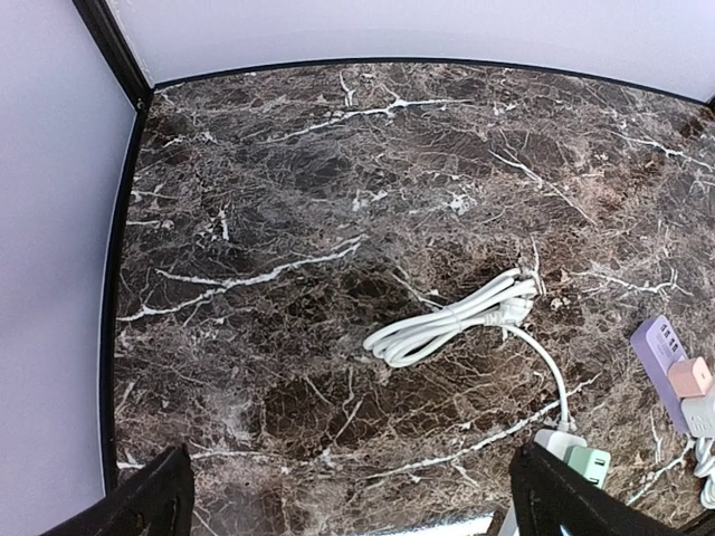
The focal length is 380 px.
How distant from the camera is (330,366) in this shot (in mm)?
363

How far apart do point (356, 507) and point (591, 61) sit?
0.747m

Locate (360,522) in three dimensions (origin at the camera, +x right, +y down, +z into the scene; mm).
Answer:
(12, 241, 312)

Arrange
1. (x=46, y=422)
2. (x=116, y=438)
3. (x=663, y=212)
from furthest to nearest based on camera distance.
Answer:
(x=663, y=212) → (x=116, y=438) → (x=46, y=422)

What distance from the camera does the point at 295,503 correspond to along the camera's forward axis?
317 millimetres

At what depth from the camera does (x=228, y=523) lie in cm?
30.7

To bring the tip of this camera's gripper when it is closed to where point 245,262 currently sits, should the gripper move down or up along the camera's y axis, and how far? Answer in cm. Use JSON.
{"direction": "up", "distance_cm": 6.0}

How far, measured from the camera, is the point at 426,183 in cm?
43.1

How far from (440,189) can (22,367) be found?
1.588ft

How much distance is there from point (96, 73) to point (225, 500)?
55.2 cm

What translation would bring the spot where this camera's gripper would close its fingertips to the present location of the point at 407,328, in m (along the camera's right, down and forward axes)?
(0.051, 0.000, 0.252)

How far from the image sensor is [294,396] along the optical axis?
1.157 feet

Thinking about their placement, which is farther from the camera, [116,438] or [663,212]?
[663,212]

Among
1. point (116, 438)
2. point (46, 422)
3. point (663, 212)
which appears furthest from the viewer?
point (663, 212)

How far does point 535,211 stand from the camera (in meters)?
0.423

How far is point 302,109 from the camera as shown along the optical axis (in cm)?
46.7

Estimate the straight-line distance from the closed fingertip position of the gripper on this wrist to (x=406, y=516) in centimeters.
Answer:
29.2

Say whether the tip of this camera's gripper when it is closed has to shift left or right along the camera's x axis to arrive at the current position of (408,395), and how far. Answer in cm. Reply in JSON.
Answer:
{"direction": "right", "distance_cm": 5.6}

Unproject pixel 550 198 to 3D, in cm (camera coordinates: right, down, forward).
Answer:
(25.3, -8.9, 43.0)

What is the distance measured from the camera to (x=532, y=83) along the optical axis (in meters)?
0.500

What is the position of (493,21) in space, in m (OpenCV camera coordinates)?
(0.215, -0.366, 0.458)

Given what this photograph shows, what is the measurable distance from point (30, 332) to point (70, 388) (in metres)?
0.086

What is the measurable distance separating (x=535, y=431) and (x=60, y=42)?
69.5 cm

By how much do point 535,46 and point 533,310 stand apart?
0.431 meters

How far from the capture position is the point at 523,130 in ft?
1.527

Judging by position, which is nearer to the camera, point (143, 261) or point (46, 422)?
point (46, 422)

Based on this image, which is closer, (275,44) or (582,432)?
(582,432)
